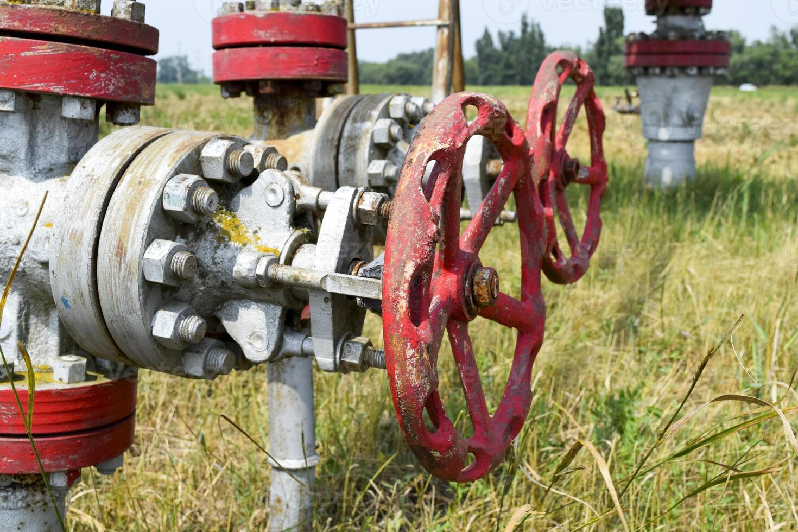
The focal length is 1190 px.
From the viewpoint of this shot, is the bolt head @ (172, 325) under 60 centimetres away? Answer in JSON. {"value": false}
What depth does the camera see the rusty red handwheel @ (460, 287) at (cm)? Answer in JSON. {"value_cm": 114.3}
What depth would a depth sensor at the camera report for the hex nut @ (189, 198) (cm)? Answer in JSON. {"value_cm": 116.0}
